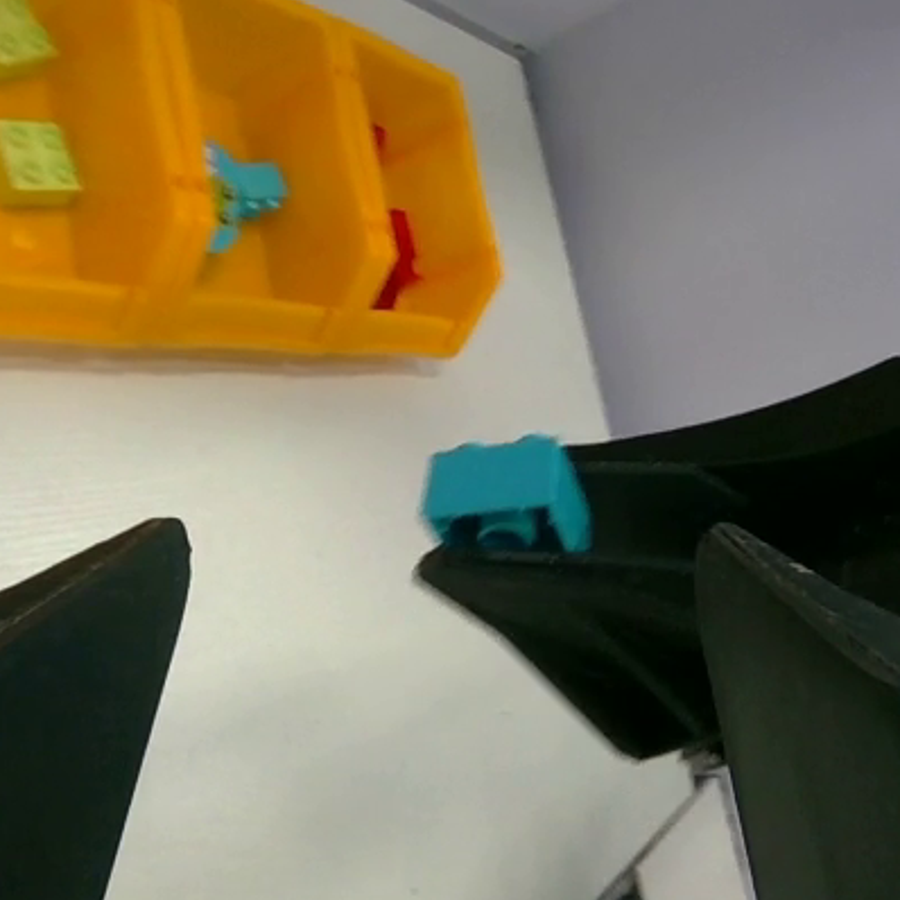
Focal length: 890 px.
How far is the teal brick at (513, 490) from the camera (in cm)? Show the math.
Actual size ≈ 3.8 cm
Endpoints: (424, 486), (585, 495)
Size in the image = √((585 − 424)² + (495 − 486)²) = 161 px
Distance = focal length × actual size / size in the image = 890 × 3.8 / 161 = 21.0 cm
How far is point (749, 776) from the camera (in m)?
0.12
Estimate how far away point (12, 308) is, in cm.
33.7
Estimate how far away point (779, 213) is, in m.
0.76
